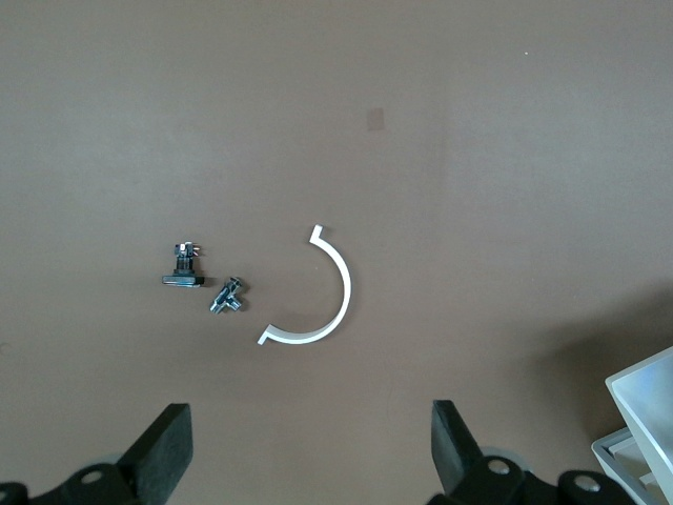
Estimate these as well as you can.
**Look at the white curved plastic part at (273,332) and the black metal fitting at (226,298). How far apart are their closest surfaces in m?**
0.049

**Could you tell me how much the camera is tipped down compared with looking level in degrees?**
81

